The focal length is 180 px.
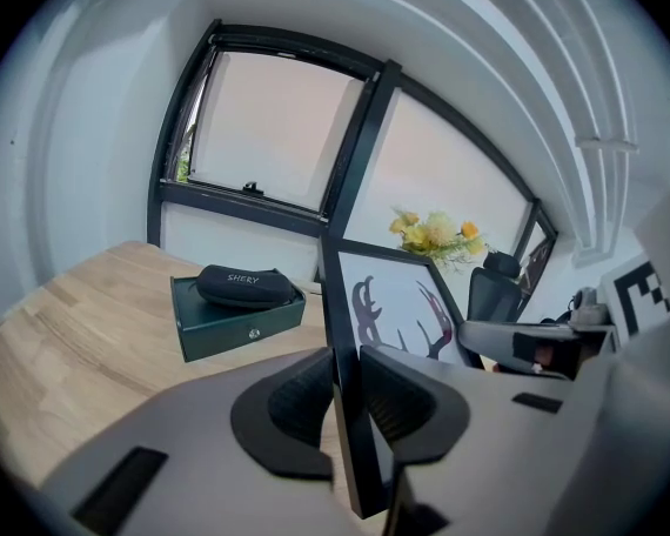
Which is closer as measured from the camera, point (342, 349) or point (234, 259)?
point (342, 349)

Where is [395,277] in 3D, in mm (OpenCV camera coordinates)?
(57, 10, 160)

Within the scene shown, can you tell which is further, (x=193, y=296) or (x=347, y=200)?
(x=347, y=200)

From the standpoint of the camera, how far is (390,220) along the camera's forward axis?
906 millimetres

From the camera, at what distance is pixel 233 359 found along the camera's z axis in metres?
0.256

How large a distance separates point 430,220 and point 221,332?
418mm

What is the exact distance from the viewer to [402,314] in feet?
0.466

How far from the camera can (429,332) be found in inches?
5.50

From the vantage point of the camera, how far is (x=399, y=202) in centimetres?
87.9

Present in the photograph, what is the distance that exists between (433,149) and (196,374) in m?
1.244

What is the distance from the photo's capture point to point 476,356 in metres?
0.130

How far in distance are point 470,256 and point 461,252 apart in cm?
2.3

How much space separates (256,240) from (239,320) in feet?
2.088

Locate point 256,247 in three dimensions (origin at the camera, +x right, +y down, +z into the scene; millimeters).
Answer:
(-383, -100, 831)

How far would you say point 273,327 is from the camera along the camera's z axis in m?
0.325

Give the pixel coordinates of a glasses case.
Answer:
[246, 283]

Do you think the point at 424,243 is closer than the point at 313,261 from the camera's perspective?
Yes

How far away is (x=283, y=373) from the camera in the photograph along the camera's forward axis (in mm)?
76
